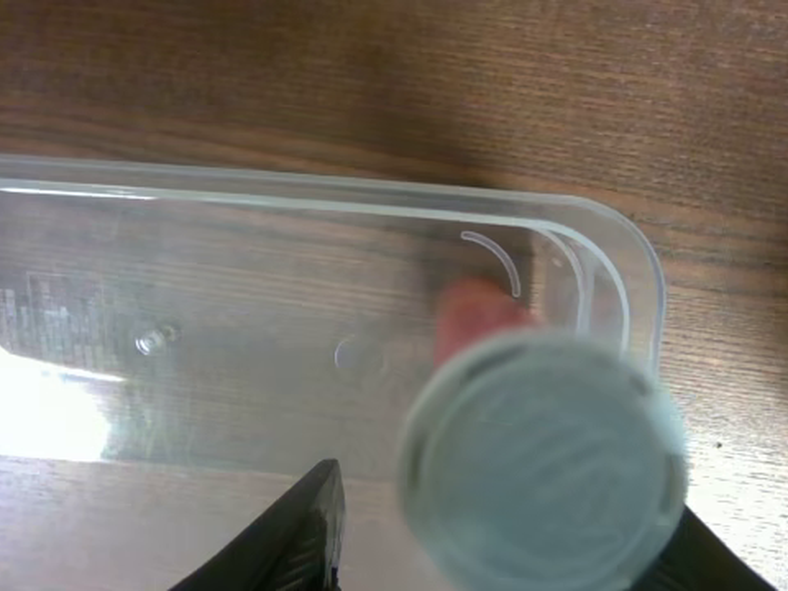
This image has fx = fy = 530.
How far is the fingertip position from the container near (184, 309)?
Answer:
0.156 m.
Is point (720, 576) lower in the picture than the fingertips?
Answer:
Yes.
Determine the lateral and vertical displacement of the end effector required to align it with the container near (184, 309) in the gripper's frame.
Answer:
Left: 0.106 m, down: 0.020 m.
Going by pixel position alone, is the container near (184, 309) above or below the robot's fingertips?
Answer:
Above.
